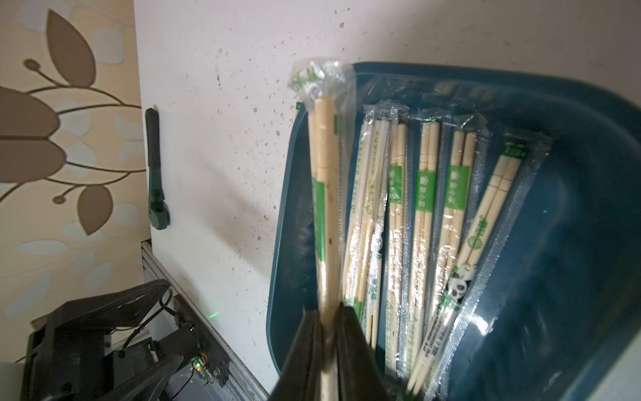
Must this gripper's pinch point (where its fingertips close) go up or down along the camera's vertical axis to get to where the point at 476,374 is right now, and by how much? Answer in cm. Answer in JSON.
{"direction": "down", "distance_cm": 6.4}

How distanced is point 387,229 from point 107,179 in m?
0.648

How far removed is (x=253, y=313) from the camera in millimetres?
314

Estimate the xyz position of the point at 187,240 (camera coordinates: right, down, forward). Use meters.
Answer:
(-0.243, 0.072, 0.396)

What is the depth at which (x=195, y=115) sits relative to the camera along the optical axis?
0.318 meters

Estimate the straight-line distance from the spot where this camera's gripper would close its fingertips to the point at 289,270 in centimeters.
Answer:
10.4

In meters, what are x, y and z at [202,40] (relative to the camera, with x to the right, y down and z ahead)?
(-0.154, -0.182, 0.281)

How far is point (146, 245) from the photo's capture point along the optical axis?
58.5 centimetres

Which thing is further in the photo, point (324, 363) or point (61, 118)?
point (61, 118)

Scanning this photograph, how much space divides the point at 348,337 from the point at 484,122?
0.127 metres

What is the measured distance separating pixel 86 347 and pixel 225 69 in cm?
30.8

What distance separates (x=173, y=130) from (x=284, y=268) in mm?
312

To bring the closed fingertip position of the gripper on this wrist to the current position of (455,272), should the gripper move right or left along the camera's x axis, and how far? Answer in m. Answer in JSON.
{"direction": "right", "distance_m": 0.087}

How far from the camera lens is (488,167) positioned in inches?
5.20

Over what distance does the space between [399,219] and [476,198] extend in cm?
4.9

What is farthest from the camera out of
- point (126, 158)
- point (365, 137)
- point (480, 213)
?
point (126, 158)

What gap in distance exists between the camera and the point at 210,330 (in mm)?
398

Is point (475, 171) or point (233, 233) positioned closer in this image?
point (475, 171)

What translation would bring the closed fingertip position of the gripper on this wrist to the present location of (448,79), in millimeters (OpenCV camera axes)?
(46, -92, -11)

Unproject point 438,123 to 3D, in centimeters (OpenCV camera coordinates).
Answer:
(7.2, -4.3, 14.2)

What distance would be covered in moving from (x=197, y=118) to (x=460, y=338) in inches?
14.62

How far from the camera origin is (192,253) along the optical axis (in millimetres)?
391

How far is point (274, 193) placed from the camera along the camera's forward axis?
249 mm

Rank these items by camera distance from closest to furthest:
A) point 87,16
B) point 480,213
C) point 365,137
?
point 480,213, point 365,137, point 87,16

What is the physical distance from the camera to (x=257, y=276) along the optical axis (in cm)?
29.3

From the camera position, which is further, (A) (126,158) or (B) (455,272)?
(A) (126,158)

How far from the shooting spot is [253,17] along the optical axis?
0.227 m
